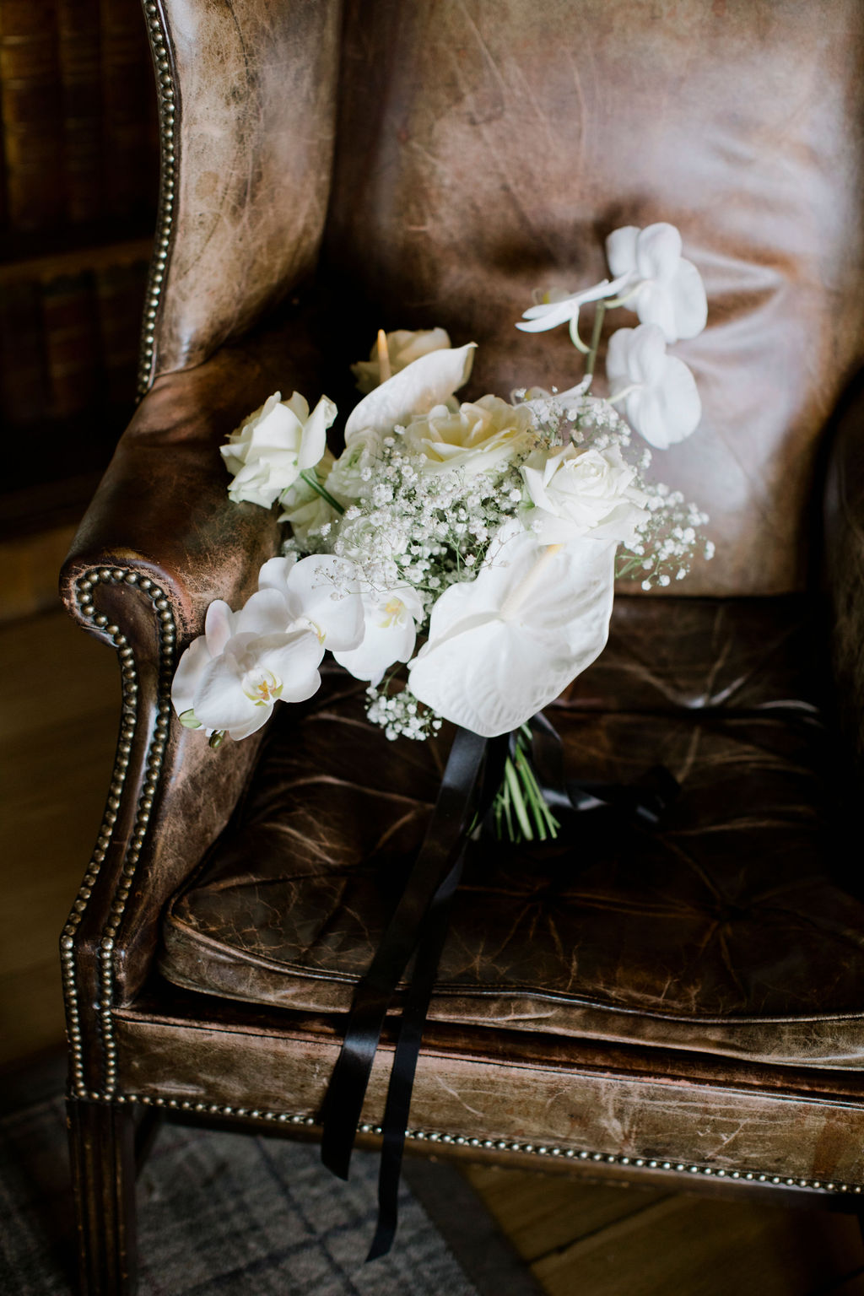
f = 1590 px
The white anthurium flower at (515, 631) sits 0.876 m from the camera.
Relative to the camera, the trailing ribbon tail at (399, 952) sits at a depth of 0.902 m.
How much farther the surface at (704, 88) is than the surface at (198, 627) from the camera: 0.179 m.
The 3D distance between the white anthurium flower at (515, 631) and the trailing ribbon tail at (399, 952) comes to 0.194 m.
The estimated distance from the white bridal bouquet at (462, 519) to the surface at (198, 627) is 0.164 m.
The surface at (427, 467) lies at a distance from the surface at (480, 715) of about 0.141 m.
